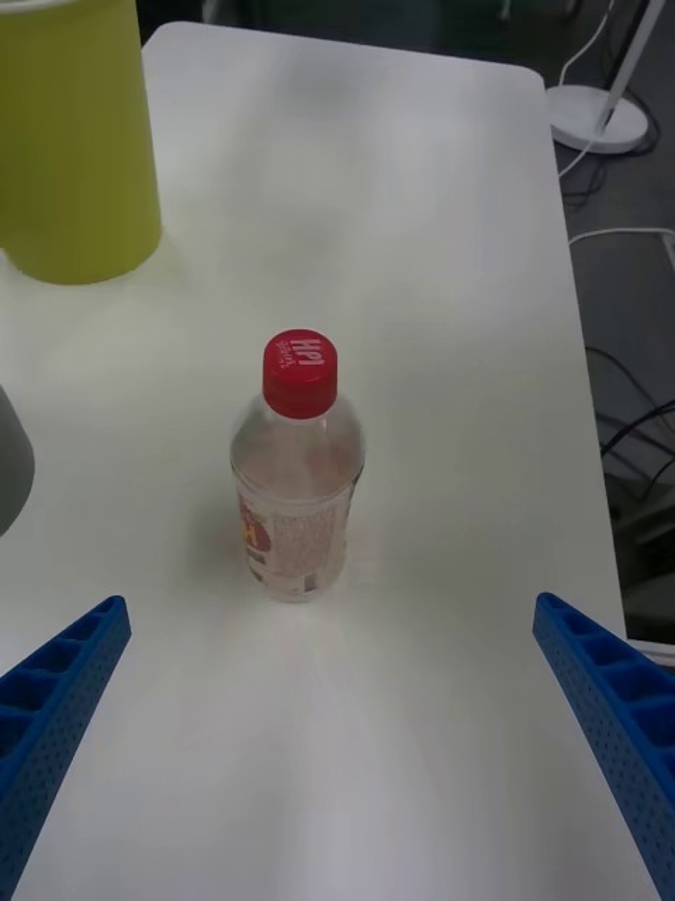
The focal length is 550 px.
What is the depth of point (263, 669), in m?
0.35
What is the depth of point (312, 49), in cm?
85.2
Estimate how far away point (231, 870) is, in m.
0.30
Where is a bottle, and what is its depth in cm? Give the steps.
Location: (296, 482)
Edges: (231, 465), (363, 465)
Size in the image = 363 - 231 = 132 px
Physical size ~ 6.4 cm
Depth = focal length * physical size / size in the image = 550 * 6.4 / 132 = 26.7 cm
